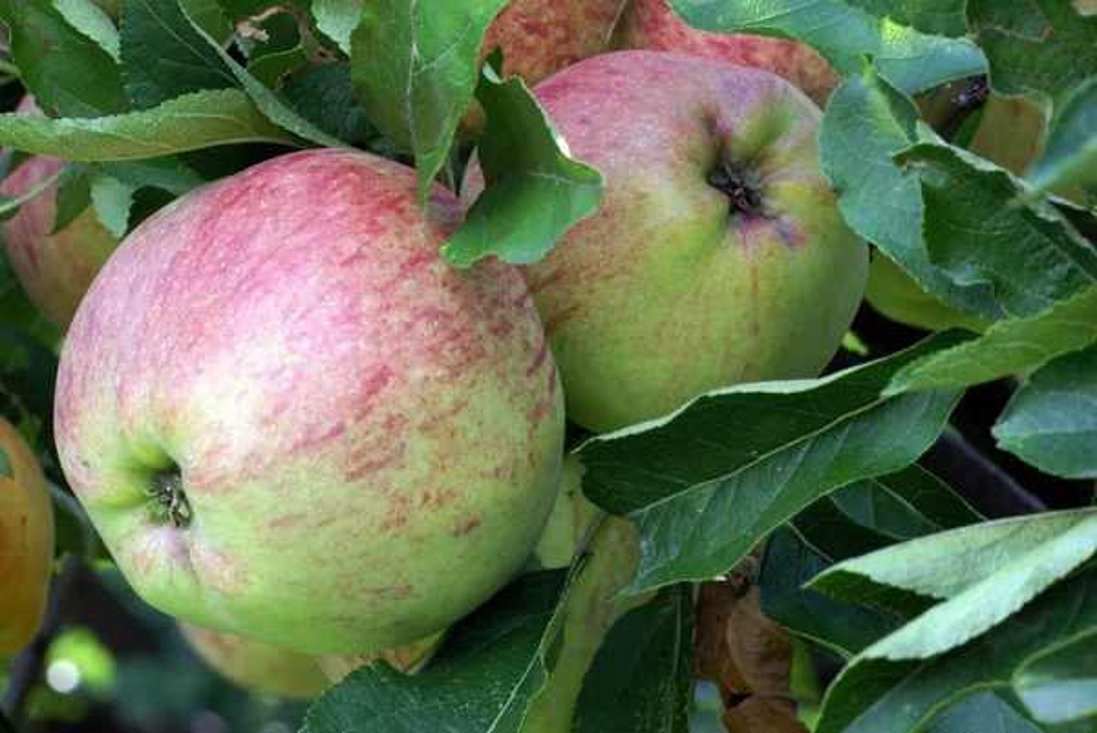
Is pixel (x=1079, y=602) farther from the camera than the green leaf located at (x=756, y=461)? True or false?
false
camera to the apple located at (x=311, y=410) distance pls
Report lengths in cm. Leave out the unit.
36.7
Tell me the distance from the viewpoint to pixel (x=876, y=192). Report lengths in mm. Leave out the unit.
384
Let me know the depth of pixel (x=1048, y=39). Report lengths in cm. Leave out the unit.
36.1
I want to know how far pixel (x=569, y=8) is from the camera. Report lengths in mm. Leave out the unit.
448
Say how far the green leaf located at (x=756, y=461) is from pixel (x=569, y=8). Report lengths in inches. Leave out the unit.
4.2
